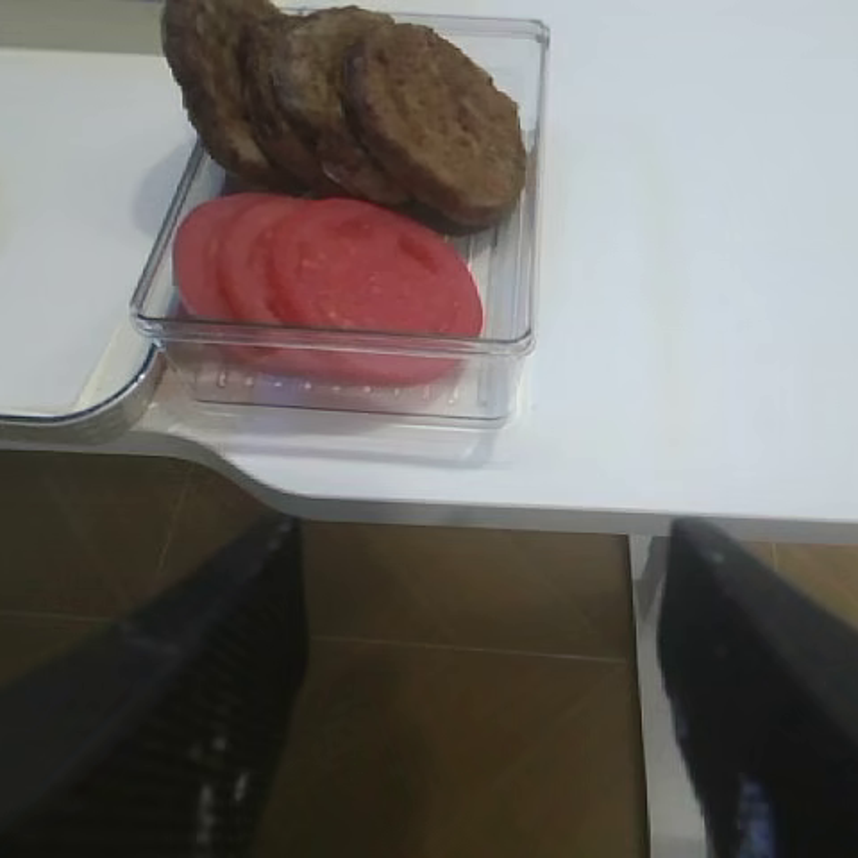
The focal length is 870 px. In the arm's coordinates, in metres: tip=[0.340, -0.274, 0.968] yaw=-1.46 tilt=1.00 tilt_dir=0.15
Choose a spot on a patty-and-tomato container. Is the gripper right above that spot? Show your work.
Patty-and-tomato container: at (512, 217)
Spot straight below the gripper: (518, 805)
Gap right in the picture ≈ 0.003 m
Gap up in the picture ≈ 0.235 m
Picture right, in the arm's axes = (cos(yaw), sin(yaw)) = (cos(-1.46), sin(-1.46)) = (0.111, -0.994)
Picture up, in the arm's axes = (-sin(yaw), cos(yaw)) = (0.994, 0.111)
Move = gap right × picture right + gap up × picture up = 0.003 × (0.111, -0.994) + 0.235 × (0.994, 0.111) = (0.234, 0.023) m
Target = tip + move = (0.340, -0.274) + (0.234, 0.023) = (0.574, -0.251) m
Length of the move = √(0.234² + 0.023²) = 0.235 m
Lined up (within 0.02 m)? 0.235 ≥ 0.02, so no
